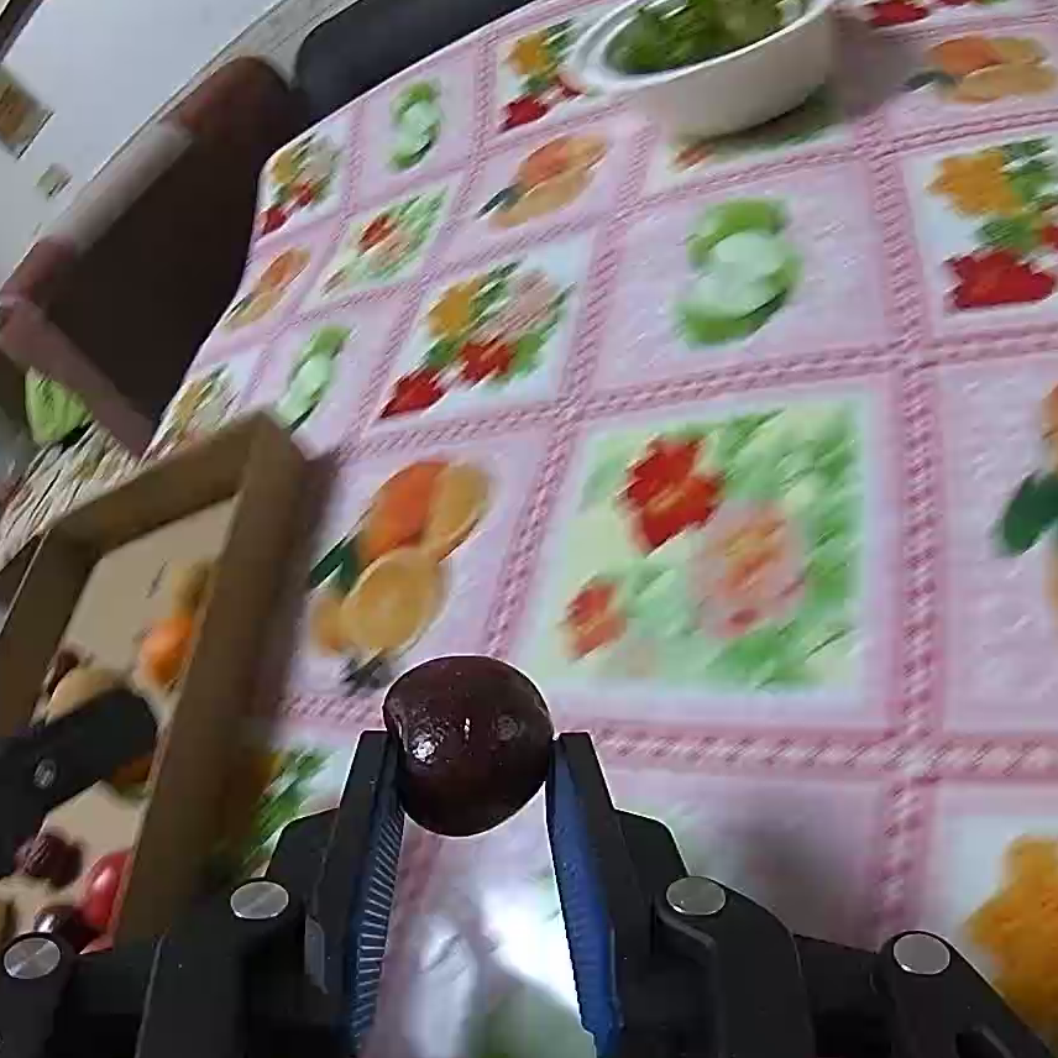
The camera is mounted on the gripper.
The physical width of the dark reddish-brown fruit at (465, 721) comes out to one inch.
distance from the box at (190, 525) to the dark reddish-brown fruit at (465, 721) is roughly twelve inches
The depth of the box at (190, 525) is fifteen inches.
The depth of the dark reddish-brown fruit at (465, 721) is four inches.
